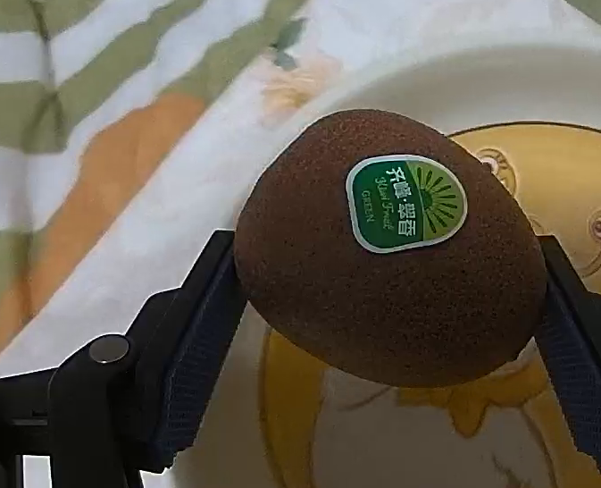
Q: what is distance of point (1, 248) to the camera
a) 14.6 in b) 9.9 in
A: a
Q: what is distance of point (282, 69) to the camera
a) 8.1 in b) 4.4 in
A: a
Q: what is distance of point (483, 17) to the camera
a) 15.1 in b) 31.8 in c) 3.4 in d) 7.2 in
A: d
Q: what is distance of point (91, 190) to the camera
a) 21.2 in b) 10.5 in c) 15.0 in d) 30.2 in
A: c
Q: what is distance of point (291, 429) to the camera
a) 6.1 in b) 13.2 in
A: a
